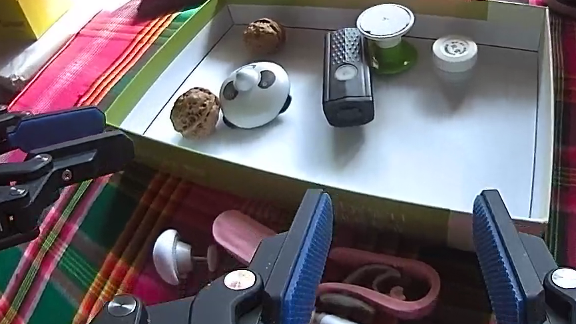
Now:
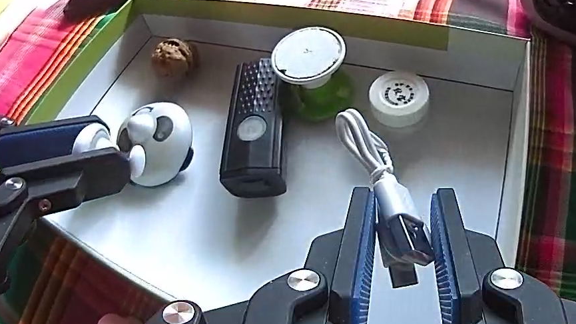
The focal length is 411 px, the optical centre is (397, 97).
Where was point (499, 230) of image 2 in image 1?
[537, 144]
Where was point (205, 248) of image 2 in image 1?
[308, 164]
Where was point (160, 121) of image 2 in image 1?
[264, 73]
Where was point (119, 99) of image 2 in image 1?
[211, 69]
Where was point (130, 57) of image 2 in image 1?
[216, 39]
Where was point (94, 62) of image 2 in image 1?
[186, 41]
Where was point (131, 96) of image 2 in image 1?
[223, 66]
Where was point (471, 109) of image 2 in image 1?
[507, 63]
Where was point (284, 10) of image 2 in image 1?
out of view
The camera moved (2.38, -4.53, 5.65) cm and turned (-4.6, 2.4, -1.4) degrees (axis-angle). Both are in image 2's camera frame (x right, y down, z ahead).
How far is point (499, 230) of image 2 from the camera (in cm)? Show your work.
Match in image 1: (537, 144)
Lens distortion: too large to triangulate
Estimated depth ≈ 15.1 cm
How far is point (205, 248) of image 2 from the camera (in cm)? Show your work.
Match in image 1: (308, 164)
Lens distortion: too large to triangulate
Estimated depth ≈ 15.0 cm
